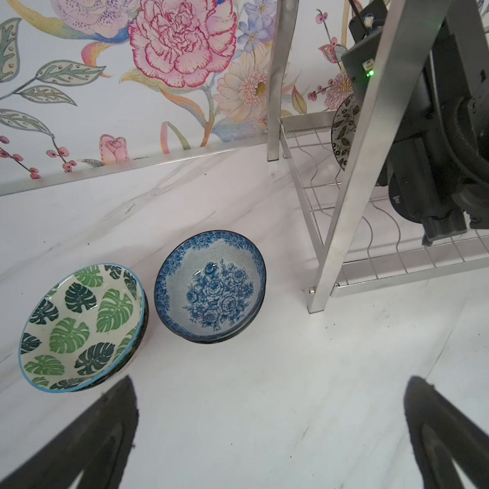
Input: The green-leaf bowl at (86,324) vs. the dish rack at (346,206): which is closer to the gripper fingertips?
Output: the dish rack
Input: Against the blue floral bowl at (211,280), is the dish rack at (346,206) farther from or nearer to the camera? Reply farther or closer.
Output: closer
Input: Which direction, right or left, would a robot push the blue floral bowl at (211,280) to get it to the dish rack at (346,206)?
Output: right
